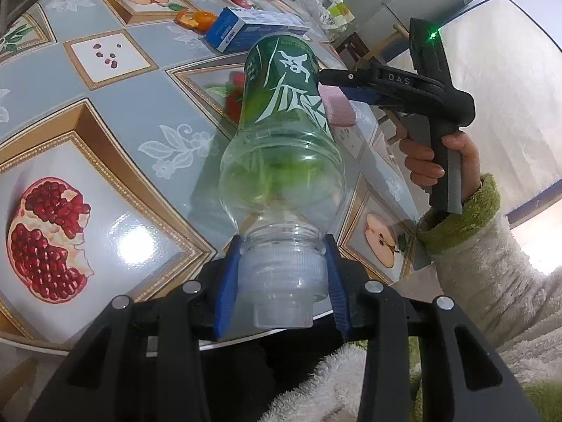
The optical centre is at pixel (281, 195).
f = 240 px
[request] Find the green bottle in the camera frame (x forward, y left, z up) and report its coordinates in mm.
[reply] [107, 1, 0]
